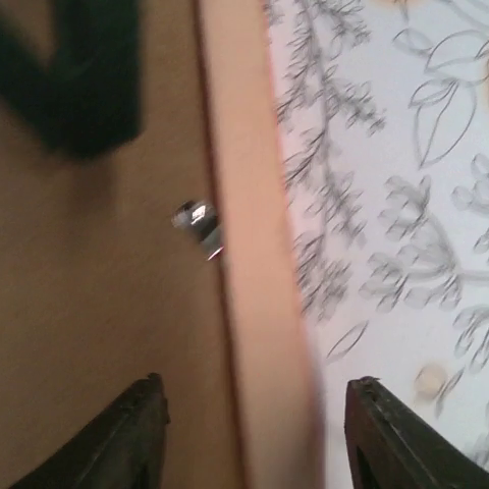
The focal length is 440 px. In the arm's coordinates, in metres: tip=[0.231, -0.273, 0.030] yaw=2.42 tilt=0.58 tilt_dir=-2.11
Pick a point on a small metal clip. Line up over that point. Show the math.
Small metal clip: at (195, 218)
Where the gripper would land: (262, 388)
Error right in the image: about -0.016 m
Error up in the image: about 0.044 m
Image right, in the arm's axes = (cos(yaw), sin(yaw)) = (cos(2.42), sin(2.42)) = (-0.751, 0.661)
Image up, in the arm's axes = (-sin(yaw), cos(yaw)) = (-0.661, -0.751)
Move = error right * image right + error up * image up = -0.016 * (-0.751, 0.661) + 0.044 * (-0.661, -0.751) = (-0.017, -0.044) m
New position = tip + move = (0.231, -0.273) + (-0.017, -0.044) = (0.214, -0.317) m
Length of the move = sqrt((-0.017)^2 + (-0.044)^2) = 0.047 m
Lined up to begin with (within 0.02 m)? 0.047 >= 0.02, so no
